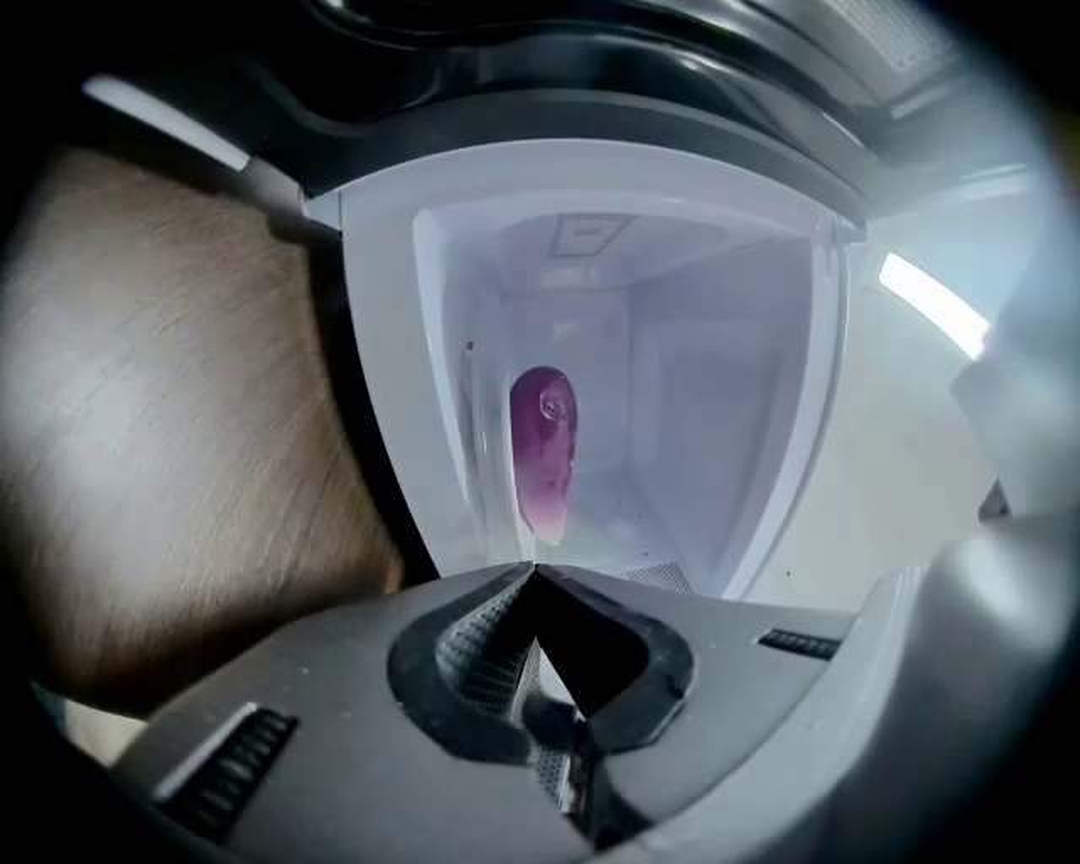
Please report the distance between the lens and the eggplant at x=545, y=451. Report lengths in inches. Estimated at 5.8 in.
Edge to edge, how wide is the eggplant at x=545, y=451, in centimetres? Best guess: 3.7 cm.
